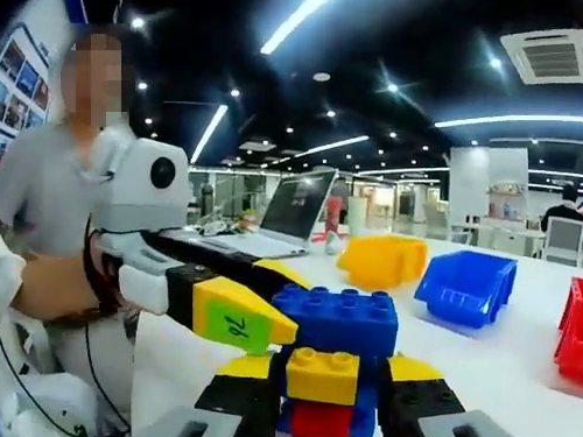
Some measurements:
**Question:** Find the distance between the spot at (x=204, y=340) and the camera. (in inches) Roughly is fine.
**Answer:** ~9 inches

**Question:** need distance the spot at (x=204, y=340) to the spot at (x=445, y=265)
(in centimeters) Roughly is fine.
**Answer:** ~35 centimeters

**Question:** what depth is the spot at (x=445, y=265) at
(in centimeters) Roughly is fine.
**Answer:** ~32 centimeters

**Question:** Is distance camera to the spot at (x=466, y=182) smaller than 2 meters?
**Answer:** nope

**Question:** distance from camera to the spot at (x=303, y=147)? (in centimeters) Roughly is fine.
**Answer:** ~516 centimeters

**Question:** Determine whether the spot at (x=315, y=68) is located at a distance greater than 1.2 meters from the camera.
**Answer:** yep

